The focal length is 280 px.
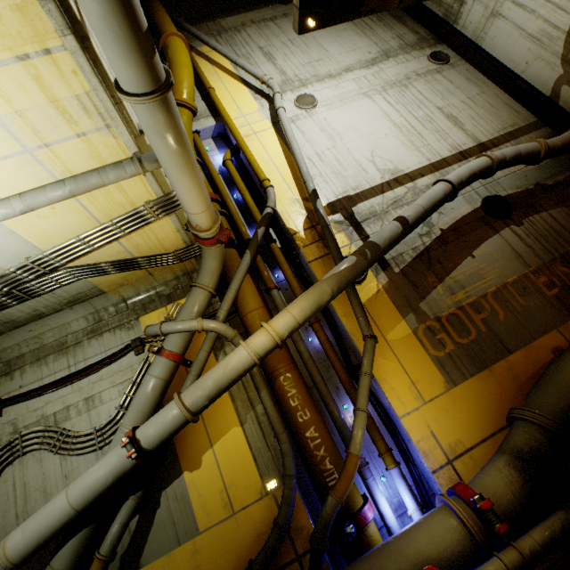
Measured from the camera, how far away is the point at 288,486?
516 centimetres

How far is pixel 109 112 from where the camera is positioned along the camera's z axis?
11.8ft

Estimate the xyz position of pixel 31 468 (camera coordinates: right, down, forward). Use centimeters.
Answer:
(-492, 357, 554)

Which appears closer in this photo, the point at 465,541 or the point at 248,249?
the point at 465,541

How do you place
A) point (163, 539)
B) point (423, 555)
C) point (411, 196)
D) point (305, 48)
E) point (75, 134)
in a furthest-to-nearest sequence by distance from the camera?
point (305, 48) > point (411, 196) > point (163, 539) > point (423, 555) > point (75, 134)

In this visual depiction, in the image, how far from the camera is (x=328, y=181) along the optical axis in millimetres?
8438

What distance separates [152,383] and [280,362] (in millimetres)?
2534

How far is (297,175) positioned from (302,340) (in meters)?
4.95

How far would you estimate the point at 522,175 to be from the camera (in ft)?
27.9

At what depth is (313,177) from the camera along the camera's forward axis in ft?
27.9

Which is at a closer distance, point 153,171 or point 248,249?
point 153,171

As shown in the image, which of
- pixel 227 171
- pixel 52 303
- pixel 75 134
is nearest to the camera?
pixel 75 134

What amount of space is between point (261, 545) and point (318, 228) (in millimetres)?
6858

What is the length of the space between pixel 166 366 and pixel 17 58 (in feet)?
15.7

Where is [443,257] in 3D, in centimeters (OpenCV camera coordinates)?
(411, -70, 737)

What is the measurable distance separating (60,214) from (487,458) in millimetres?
8774

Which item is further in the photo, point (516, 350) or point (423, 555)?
point (516, 350)

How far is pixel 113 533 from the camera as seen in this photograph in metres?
4.58

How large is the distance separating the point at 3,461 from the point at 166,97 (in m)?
7.30

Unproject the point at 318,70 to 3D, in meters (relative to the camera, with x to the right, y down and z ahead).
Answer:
(1.24, -7.98, 10.62)

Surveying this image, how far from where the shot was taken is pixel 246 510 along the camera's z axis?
207 inches

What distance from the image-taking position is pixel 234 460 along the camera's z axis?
5.58 meters

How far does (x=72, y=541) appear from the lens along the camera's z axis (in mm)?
4508
